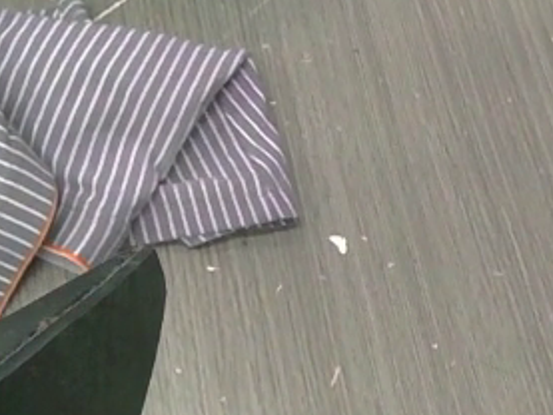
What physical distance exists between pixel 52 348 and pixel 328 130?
35.1cm

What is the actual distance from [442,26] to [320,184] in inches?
4.91

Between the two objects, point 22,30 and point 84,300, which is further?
point 22,30

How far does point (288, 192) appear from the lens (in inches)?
16.47

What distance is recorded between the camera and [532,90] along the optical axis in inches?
18.68

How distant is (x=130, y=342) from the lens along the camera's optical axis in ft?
0.46

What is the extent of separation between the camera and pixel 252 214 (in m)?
0.41

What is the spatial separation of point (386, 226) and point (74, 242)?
0.15 m

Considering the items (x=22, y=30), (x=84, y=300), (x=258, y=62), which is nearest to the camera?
(x=84, y=300)

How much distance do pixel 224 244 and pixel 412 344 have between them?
10.2 centimetres

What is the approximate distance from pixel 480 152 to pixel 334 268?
0.345 ft

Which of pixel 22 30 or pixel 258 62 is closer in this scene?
pixel 22 30

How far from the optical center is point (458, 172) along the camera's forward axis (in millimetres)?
450

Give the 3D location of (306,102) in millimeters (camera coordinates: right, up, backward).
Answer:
(17, 56, -457)

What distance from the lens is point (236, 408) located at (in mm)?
395

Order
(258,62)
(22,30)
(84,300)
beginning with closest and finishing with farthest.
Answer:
(84,300)
(22,30)
(258,62)

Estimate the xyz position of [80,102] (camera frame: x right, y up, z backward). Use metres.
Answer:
(-0.088, 0.049, -0.411)

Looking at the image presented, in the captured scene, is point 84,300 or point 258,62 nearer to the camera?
point 84,300

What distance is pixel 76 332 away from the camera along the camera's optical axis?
11.7 centimetres

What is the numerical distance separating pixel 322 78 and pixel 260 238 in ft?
0.32

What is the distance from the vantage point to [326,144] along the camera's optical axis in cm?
44.9

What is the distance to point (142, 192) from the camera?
0.41 metres

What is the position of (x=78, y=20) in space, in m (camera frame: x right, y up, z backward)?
(-0.093, 0.090, -0.429)
